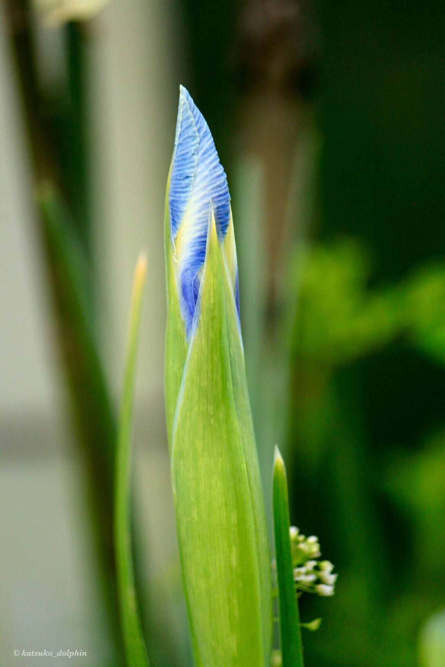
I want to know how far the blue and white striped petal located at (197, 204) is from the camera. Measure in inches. Maybe 7.2 inches.
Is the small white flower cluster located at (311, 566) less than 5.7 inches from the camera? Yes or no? No
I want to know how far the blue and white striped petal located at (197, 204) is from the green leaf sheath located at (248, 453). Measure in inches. About 2.0 inches, straight-line.
